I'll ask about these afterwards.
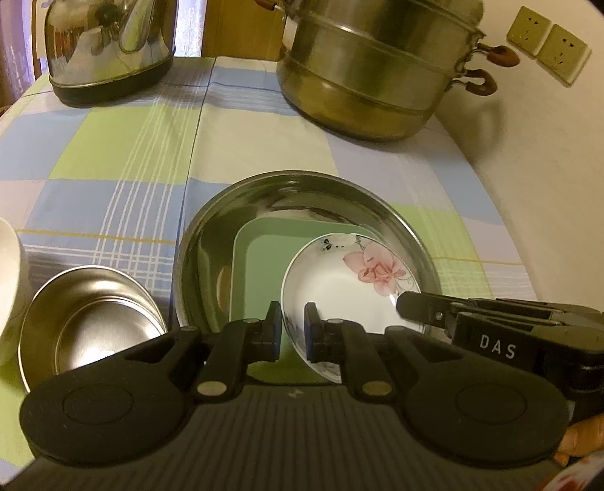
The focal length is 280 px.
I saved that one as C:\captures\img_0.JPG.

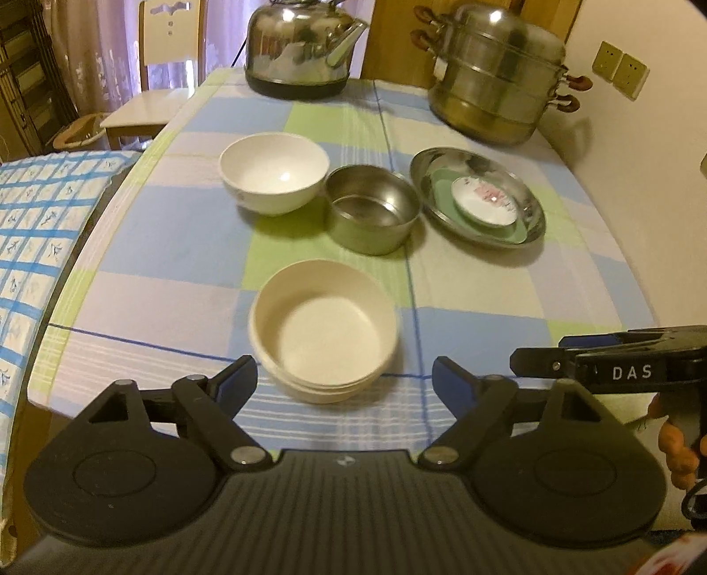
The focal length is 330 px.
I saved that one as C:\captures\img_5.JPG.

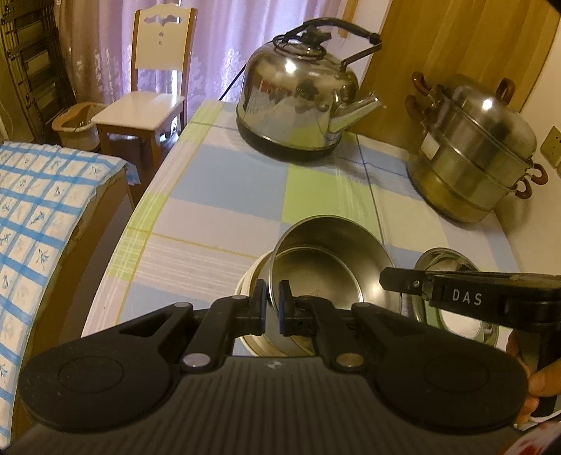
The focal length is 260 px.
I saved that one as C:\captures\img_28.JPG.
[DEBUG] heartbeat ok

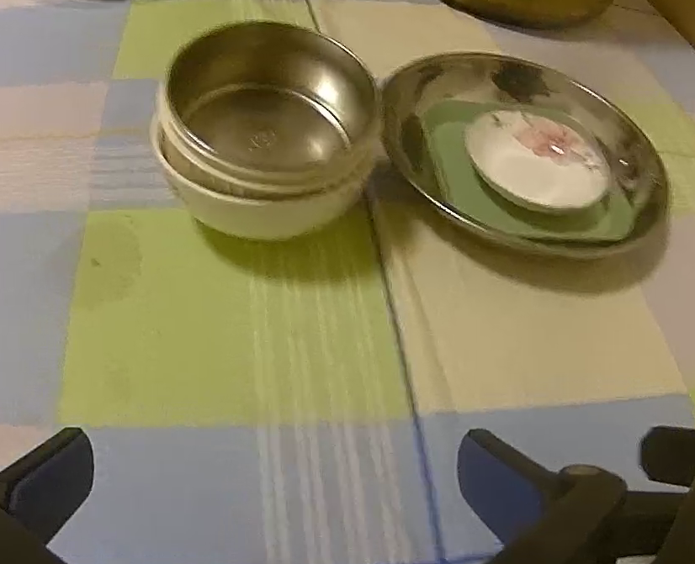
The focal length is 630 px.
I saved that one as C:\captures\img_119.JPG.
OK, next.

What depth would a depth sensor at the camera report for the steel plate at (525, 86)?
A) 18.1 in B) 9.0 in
A)
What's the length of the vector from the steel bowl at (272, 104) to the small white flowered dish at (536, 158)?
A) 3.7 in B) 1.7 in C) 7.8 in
C)
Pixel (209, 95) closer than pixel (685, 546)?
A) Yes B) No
B)
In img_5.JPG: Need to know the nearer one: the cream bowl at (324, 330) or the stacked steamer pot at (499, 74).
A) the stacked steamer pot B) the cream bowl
B)
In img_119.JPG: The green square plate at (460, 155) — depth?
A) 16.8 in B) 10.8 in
A)
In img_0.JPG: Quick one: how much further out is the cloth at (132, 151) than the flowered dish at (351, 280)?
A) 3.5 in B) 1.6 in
A)
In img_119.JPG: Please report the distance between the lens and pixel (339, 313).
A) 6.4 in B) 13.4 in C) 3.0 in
B)
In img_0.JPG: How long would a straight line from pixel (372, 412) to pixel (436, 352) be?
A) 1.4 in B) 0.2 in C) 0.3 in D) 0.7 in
A)
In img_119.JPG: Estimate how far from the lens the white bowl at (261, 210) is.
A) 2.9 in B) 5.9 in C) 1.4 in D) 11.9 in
D)
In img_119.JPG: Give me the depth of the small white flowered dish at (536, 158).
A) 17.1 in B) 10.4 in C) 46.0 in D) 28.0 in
A)
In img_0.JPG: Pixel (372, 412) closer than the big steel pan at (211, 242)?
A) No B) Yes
B)
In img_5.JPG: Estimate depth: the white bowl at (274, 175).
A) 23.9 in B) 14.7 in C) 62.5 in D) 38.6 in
B)
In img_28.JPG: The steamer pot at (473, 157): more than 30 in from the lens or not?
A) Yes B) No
B)
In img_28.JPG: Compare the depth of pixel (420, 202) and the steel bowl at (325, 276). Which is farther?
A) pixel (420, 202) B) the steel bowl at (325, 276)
A)
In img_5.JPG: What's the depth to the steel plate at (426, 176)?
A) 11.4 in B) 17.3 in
B)
